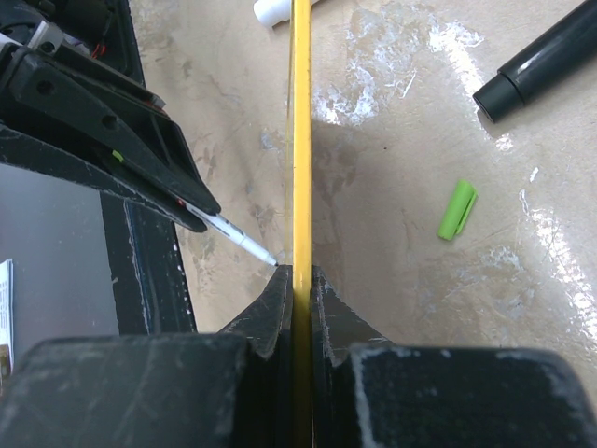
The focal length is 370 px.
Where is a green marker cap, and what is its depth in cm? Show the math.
Pixel: (465, 193)
Edge pixels: (446, 239), (469, 183)
Size in the image = sqrt((469 - 446)^2 + (239 - 183)^2) = 61 px
Physical size: about 4.1 cm
Distance = focal length * physical size / size in the image = 370 * 4.1 / 61 = 24.9 cm
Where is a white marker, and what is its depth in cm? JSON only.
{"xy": [216, 221], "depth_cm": 24.6}
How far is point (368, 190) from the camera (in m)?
0.29
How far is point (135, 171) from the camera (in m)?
0.23
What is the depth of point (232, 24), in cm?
39.4
